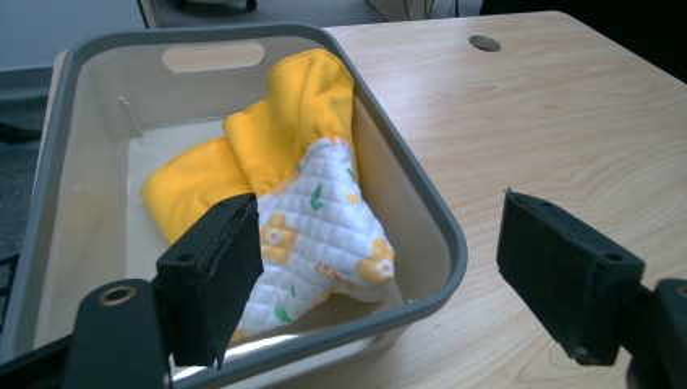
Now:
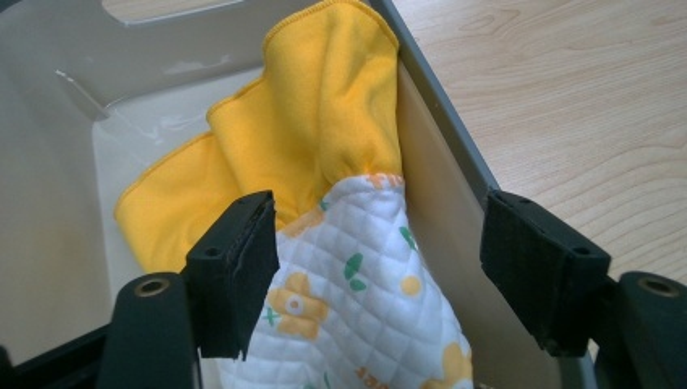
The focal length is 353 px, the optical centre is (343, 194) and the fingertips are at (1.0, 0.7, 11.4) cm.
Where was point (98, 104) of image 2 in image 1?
[139, 126]
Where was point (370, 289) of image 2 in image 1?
[326, 205]
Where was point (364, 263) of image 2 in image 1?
[323, 189]
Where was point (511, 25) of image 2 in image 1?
[444, 101]
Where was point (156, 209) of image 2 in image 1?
[175, 185]
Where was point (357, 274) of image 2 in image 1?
[318, 199]
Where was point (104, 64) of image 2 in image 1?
[152, 97]
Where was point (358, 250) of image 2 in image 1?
[320, 183]
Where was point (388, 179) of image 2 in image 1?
[340, 139]
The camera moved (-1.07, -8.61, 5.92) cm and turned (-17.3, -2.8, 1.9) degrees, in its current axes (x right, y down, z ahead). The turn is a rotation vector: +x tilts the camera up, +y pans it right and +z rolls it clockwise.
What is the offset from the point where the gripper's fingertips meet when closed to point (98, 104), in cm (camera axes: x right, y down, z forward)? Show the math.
Match in image 1: (139, 126)
Lens distortion: small
Corrected for the turn = (139, 126) rotated by (17.3, 2.8, -1.9) degrees = (137, 16)
Shift in y = 16 - 104 = -88 px
Pixels from centre = 16 - 194 = -178 px
Depth = (focal length * move down - pixels from centre * move ahead) / shift = (353 * (-8.61) - (-178) * 5.92) / (-88) = (-3039.33 - (-1053.76)) / (-88) = -1985.57 / (-88) = 22.6 cm
Right of the camera ≈ -15.9 cm
Down from the camera ≈ -5.9 cm
Offset = (right, down, depth) - fingertips = (-15.9, -5.9, 22.6) - (1.0, 0.7, 11.4) = (-16.9, -6.6, 11.2) cm
Would closing now pinch that exact spot? no
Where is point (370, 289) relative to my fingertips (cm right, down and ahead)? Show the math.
Match in image 1: (326, 205)
Lens distortion: small
Corrected for the turn = (326, 205) rotated by (17.3, 2.8, -1.9) degrees = (342, 96)
Shift in y = 96 - 289 = -193 px
Pixels from centre = 96 - 194 = -98 px
Depth = (focal length * move down - pixels from centre * move ahead) / shift = (353 * (-8.61) - (-98) * 5.92) / (-193) = (-3039.33 - (-580.16)) / (-193) = -2459.17 / (-193) = 12.7 cm
Right of the camera = (x - centre x) * depth / focal length = (370 - 343) * 12.7 / 353 = 1.0 cm
Down from the camera = (y - centre y) * depth / focal length = (289 - 194) * 12.7 / 353 = 3.4 cm
Offset = (right, down, depth) - fingertips = (1.0, 3.4, 12.7) - (1.0, 0.7, 11.4) = (0.0, 2.7, 1.3) cm
Would closing now pinch that exact spot? no
